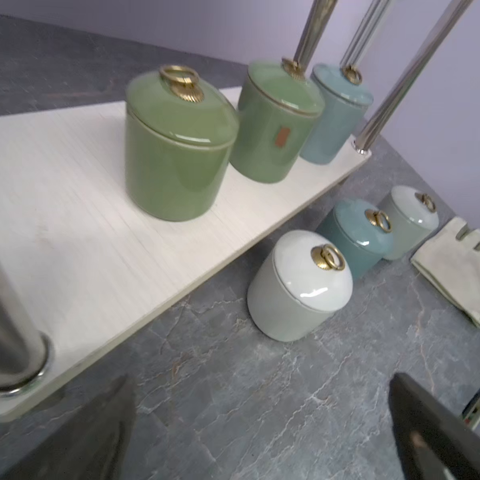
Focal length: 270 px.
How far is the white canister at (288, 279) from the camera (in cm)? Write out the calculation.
Real span: about 6.5 cm
Endpoints: (267, 257), (327, 318)
Span in pixels = sqrt((327 - 267)^2 + (318 - 257)^2) = 86 px
Depth = focal length * real span / span in pixels = 270 * 6.5 / 86 = 20.4 cm
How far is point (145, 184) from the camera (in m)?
0.187
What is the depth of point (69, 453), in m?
0.065
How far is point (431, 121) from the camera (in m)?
0.634
